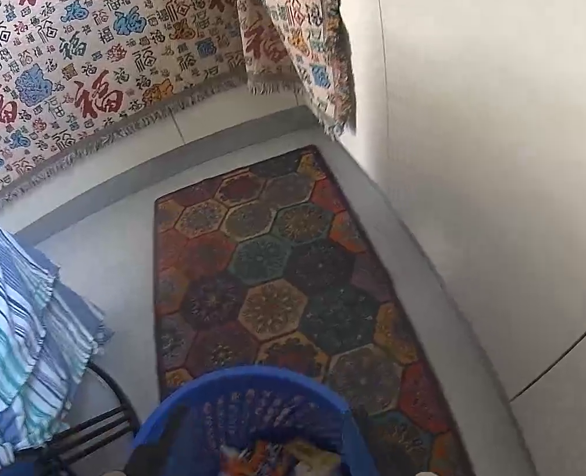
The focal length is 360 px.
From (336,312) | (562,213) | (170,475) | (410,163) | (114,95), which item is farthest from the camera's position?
(114,95)

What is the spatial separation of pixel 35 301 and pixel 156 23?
0.65m

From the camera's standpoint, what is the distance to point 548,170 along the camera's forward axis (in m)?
0.25

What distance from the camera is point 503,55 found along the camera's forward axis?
0.25 meters

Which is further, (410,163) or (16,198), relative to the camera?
(16,198)

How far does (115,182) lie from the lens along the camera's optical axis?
936 mm

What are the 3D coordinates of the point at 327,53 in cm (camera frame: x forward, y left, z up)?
(56.7, -6.4, 32.9)

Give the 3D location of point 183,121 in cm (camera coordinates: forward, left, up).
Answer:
(88.6, 28.0, 32.2)

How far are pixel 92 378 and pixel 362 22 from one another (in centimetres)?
82.2

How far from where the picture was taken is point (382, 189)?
0.67m

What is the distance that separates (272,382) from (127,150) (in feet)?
2.61

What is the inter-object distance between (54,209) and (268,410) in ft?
2.97

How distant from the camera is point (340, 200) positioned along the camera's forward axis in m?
0.83

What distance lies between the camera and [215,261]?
766mm

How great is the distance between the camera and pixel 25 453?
0.26m

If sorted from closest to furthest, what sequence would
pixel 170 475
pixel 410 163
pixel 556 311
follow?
pixel 170 475
pixel 556 311
pixel 410 163

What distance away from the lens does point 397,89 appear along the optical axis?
46.5 centimetres

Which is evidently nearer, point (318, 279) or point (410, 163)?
point (410, 163)

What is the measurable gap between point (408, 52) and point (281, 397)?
443mm

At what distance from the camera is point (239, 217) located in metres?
0.85

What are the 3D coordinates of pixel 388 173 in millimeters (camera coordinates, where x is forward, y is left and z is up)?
(611, -167, 118)

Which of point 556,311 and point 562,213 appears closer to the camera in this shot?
point 562,213

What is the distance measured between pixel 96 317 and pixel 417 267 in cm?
64.8
